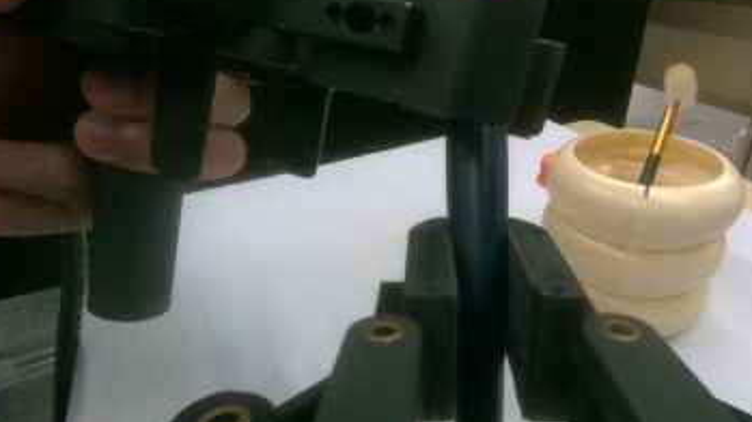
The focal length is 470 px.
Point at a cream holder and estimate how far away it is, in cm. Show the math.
Location: (641, 244)
Endpoints: (549, 189), (722, 254)
Size in the image = √((722 - 549)² + (254 - 189)²) = 185 px
Real size ≈ 9.6 cm
Distance = focal length · real size / size in the image = 470 · 9.6 / 185 = 24.4 cm
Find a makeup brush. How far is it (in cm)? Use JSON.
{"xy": [679, 80], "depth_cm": 27.2}
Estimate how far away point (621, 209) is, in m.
0.227
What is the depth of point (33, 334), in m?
1.217
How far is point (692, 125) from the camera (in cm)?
208.4
